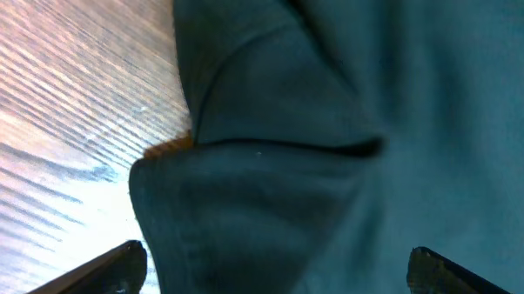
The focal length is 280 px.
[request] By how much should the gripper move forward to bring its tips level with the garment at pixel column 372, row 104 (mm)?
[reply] ~67mm
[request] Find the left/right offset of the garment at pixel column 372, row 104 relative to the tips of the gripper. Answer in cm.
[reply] Right by 4.7cm
